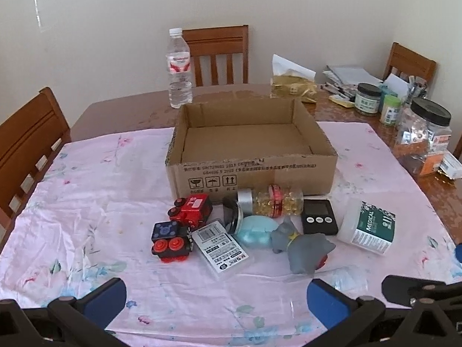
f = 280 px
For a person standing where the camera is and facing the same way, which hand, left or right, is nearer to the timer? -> Right
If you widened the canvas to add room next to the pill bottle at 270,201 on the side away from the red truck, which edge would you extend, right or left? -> Right
